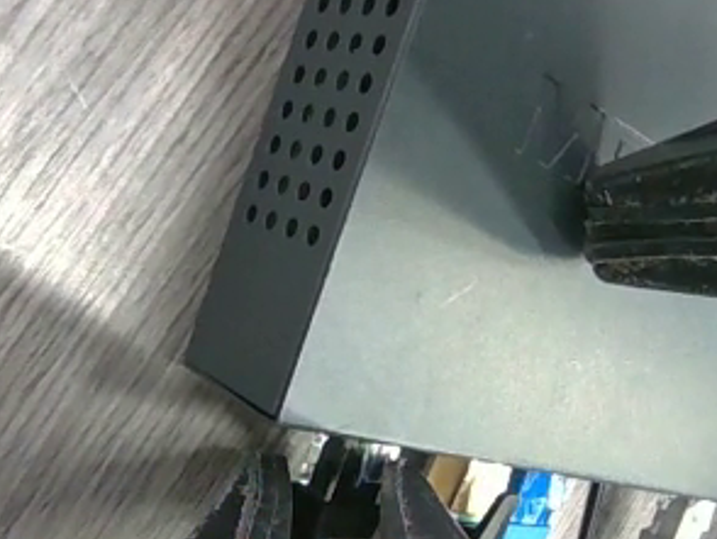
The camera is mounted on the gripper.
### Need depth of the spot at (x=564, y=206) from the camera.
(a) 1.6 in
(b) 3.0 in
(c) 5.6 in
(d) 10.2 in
(c) 5.6 in

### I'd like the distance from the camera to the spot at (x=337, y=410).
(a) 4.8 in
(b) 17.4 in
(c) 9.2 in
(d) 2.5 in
(a) 4.8 in

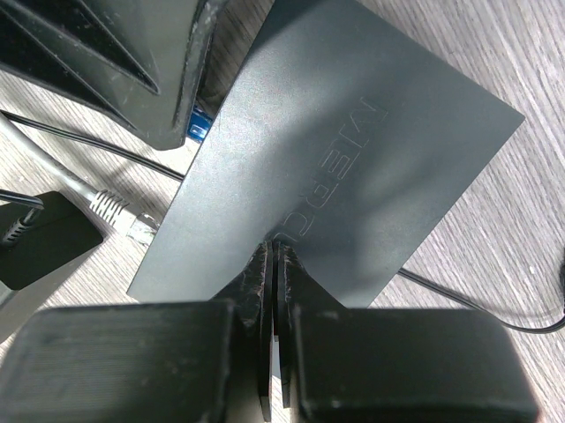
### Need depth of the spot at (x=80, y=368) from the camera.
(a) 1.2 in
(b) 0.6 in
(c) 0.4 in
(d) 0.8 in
(a) 1.2 in

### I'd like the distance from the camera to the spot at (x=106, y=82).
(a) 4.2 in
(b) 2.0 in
(a) 4.2 in

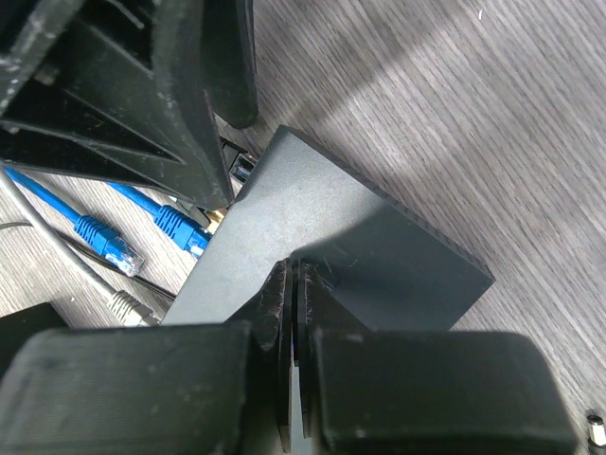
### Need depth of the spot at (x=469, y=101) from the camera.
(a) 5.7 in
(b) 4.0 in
(a) 5.7 in

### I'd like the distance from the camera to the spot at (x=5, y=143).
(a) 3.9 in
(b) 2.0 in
(a) 3.9 in

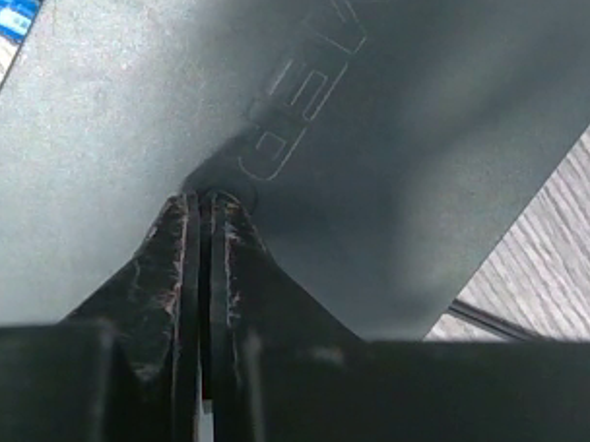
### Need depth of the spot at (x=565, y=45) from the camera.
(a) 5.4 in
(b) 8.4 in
(a) 5.4 in

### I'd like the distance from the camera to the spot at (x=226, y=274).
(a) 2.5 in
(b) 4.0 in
(b) 4.0 in

